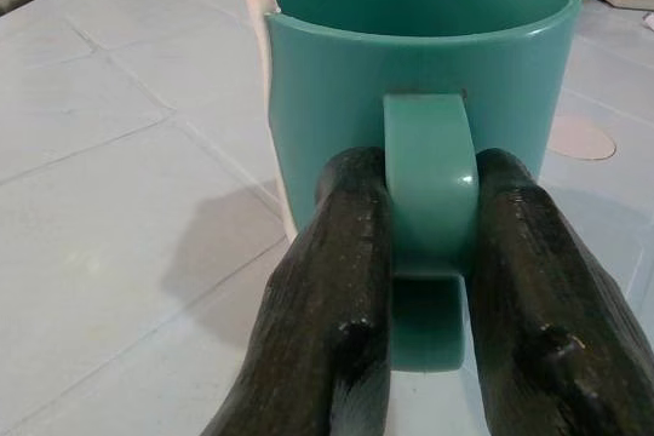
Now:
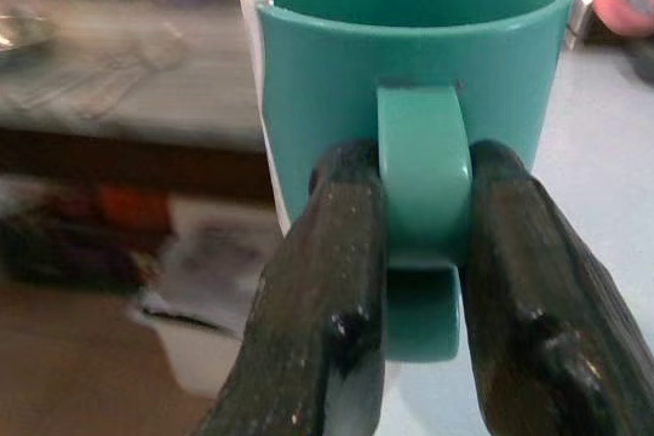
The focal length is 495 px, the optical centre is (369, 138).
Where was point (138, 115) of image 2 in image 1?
out of view
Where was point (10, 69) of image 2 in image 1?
out of view
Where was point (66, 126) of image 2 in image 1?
out of view
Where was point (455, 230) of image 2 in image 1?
on the gripper
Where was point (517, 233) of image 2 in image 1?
on the gripper
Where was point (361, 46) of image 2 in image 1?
moved
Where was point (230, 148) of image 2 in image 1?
out of view
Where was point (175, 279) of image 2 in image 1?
out of view
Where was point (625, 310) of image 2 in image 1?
on the gripper
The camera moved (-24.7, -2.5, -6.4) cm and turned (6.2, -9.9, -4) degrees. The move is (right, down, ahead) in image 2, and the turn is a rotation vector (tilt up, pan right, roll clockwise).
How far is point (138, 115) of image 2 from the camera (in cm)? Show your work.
Same point in image 1: out of view, so can't triangulate
Depth by eye ≈ 40.6 cm
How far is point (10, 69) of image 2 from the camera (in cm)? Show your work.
Same point in image 1: out of view, so can't triangulate
Depth by eye ≈ 48.3 cm
